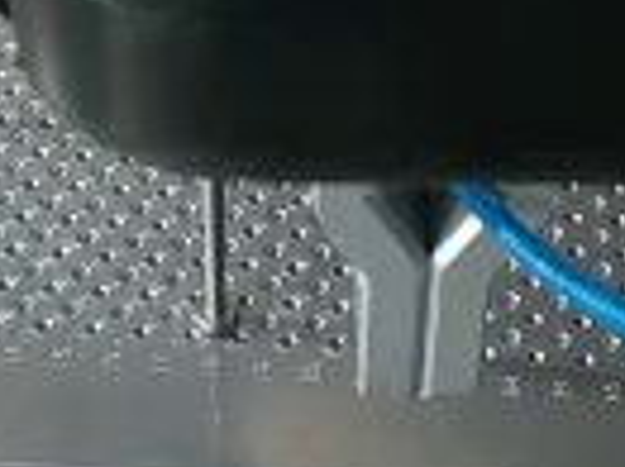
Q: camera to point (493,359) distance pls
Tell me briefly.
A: Looks like 58.2 cm.
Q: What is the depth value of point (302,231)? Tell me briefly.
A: The camera is 63.0 cm from point (302,231).
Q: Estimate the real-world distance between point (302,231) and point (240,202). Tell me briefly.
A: 3.2 cm
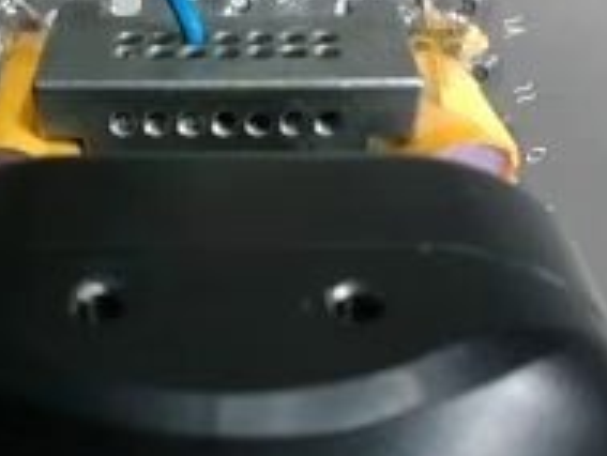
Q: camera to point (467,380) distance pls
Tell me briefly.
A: Looks like 8.8 cm.
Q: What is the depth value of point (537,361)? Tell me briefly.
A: The camera is 9.2 cm from point (537,361).
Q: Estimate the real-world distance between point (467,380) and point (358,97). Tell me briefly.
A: 7.2 cm
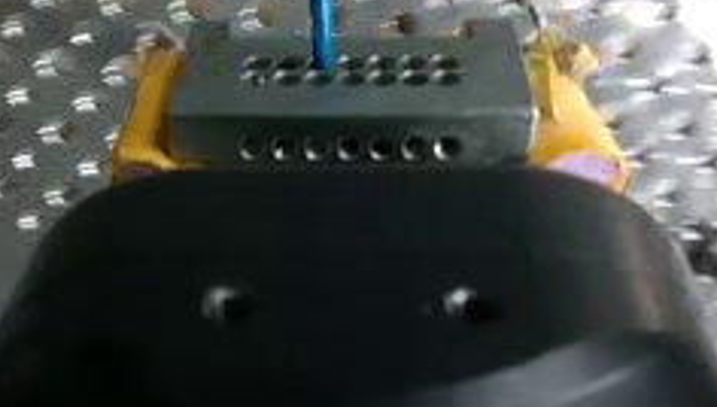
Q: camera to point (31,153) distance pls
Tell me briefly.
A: Looks like 27.7 cm.
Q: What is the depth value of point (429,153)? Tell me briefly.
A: The camera is 12.1 cm from point (429,153).
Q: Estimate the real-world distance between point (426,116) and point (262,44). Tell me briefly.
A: 2.9 cm
